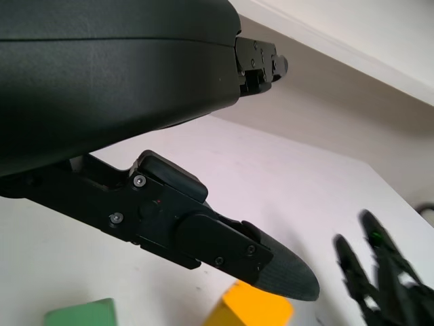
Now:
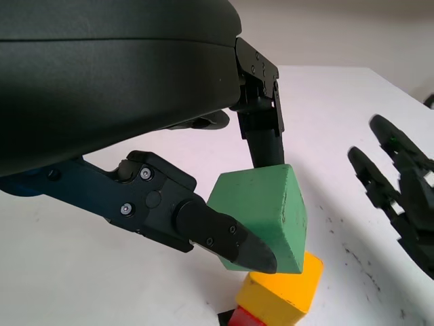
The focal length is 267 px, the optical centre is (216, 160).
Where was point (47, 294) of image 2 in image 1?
[19, 271]
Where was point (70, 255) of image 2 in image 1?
[53, 243]
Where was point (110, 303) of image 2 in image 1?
[77, 298]
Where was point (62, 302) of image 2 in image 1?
[31, 283]
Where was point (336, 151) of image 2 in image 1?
[320, 226]
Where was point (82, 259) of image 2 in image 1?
[63, 250]
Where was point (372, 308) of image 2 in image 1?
out of view
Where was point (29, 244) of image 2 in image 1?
[19, 221]
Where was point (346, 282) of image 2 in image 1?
out of view
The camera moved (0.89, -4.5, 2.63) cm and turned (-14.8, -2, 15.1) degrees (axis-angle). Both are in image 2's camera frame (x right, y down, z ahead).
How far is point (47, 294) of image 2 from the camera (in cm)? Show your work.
In image 1: (19, 271)
Lens distortion: small
Without the rotation = (19, 271) rotated by (14.8, 2, -15.1) degrees = (72, 236)
Disparity in y = 236 - 294 = -58 px
Pixels from centre = 236 - 160 = 76 px
Depth = (focal length * move down - pixels from centre * move ahead) / disparity = (267 * (-4.5) - 76 * 2.63) / (-58) = (-1201.5 - 199.88) / (-58) = -1401.38 / (-58) = 24.2 cm
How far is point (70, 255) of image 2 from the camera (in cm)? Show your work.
In image 1: (53, 243)
Lens distortion: small
Without the rotation = (53, 243) rotated by (14.8, 2, -15.1) degrees = (91, 206)
Disparity in y = 206 - 255 = -49 px
Pixels from centre = 206 - 160 = 46 px
Depth = (focal length * move down - pixels from centre * move ahead) / disparity = (267 * (-4.5) - 46 * 2.63) / (-49) = (-1201.5 - 120.98) / (-49) = -1322.48 / (-49) = 27.0 cm
